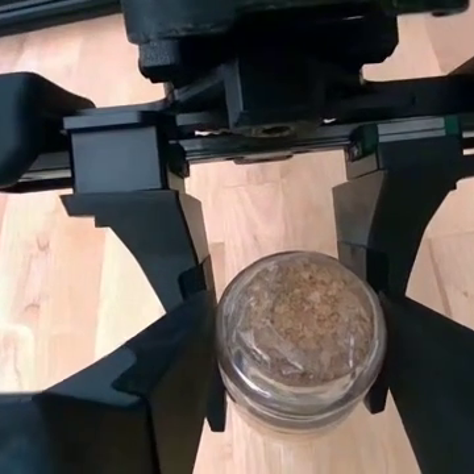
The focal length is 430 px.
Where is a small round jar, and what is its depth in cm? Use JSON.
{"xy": [300, 320], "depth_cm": 9.2}
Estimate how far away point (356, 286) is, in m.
0.097
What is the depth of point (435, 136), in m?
0.112
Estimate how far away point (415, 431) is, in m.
0.086
